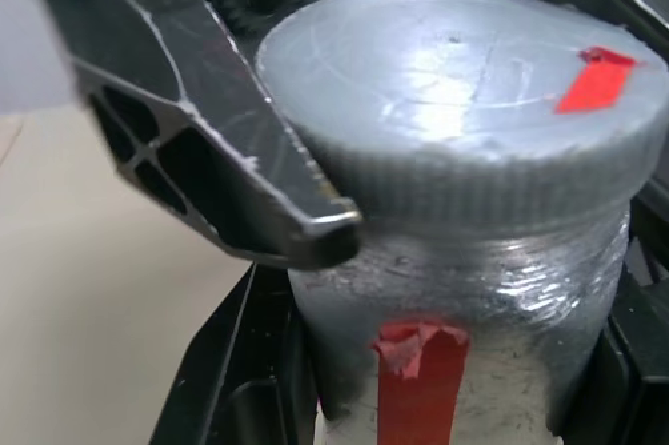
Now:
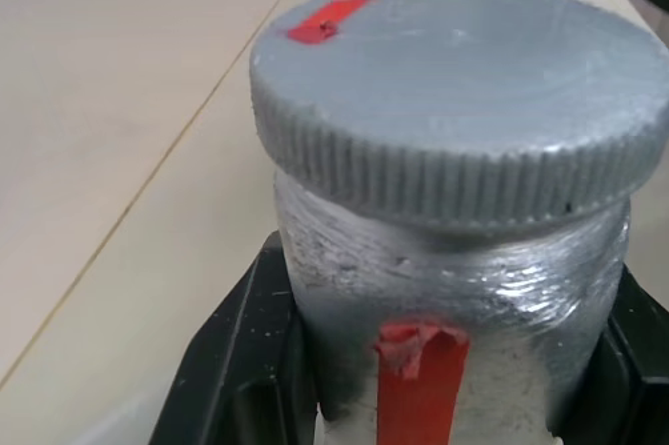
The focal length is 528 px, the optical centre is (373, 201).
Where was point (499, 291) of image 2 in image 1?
moved
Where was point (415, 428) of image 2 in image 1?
on the gripper
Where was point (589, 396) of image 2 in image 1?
on the gripper
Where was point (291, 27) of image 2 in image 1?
moved
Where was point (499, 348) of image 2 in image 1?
on the gripper
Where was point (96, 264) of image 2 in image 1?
out of view
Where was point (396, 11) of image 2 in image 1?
moved
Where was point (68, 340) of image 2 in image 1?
out of view
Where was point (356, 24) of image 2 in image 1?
moved
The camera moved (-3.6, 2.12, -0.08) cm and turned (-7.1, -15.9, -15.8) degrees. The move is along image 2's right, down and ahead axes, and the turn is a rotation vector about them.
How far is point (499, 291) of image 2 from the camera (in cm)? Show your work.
Same point in image 1: it moved, so can't triangulate
Depth: about 5.5 cm
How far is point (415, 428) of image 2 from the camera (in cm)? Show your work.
Same point in image 1: it moves with the camera, so can't triangulate
Depth: about 6.6 cm
